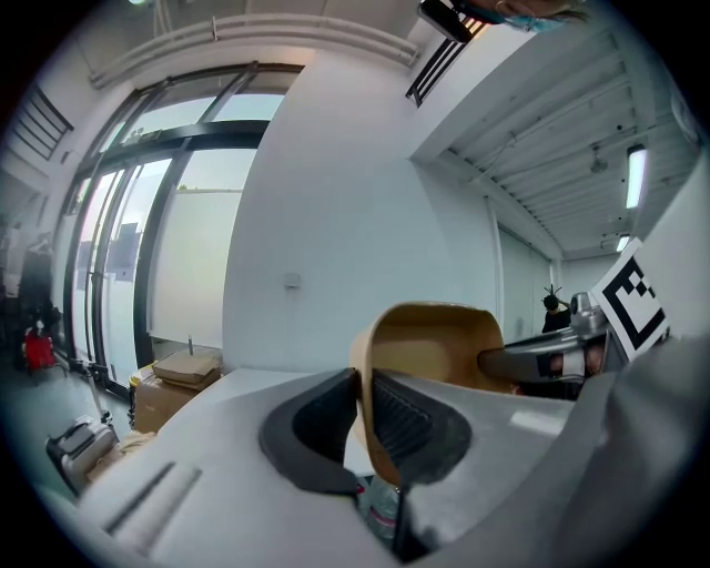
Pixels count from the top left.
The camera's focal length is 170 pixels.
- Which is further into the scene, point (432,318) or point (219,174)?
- Point (219,174), by depth.
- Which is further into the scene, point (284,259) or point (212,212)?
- Point (212,212), by depth.
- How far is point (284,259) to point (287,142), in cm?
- The distance is about 84.6 cm.
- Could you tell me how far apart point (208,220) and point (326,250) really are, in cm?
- That's roughly 104.3 cm.
